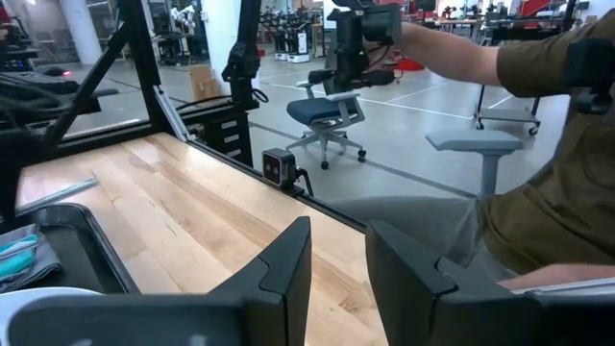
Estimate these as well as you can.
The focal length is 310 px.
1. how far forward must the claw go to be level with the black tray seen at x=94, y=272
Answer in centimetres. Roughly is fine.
16 centimetres
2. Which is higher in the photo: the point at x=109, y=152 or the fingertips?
the point at x=109, y=152
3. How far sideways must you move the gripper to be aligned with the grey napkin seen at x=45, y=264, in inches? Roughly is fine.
left: 11 inches
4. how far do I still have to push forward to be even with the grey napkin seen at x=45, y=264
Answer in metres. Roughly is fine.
0.16 metres
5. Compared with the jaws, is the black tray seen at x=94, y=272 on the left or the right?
left
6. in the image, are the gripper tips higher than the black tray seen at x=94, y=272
yes
